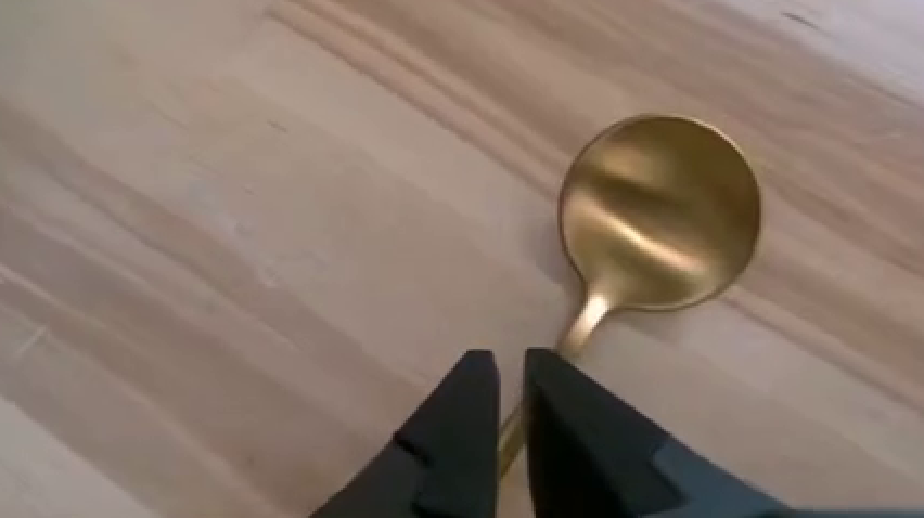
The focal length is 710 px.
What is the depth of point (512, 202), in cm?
15.8
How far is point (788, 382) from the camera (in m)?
0.14
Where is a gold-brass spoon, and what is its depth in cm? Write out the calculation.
Position in the image: (660, 185)
Opposite edges: (562, 237), (758, 237)
Size in pixels = 758 - 562 = 196 px
True size ≈ 4.0 cm
Depth = focal length · true size / size in pixels = 710 · 4.0 / 196 = 14.5 cm
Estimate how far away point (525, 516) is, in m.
0.14
